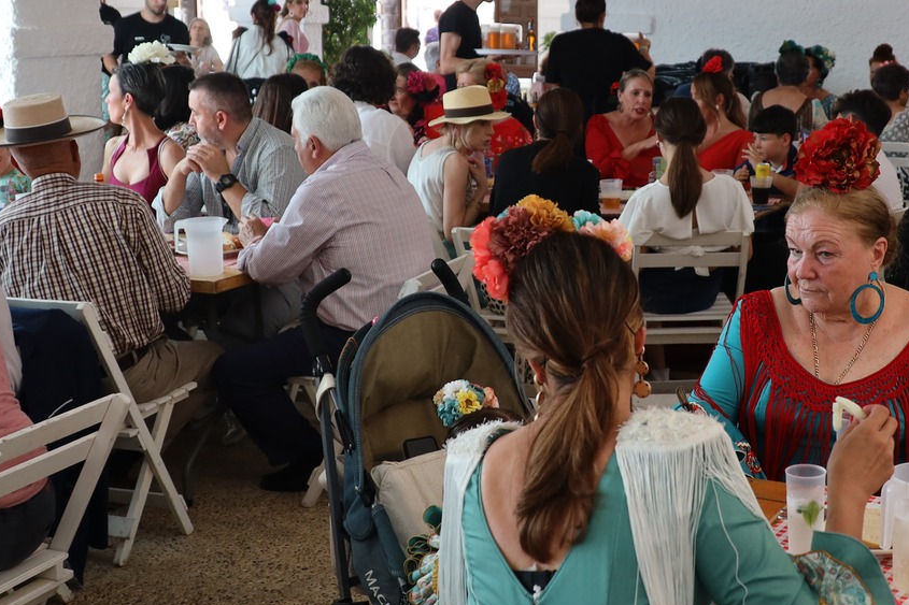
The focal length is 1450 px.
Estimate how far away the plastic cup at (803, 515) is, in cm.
224.0
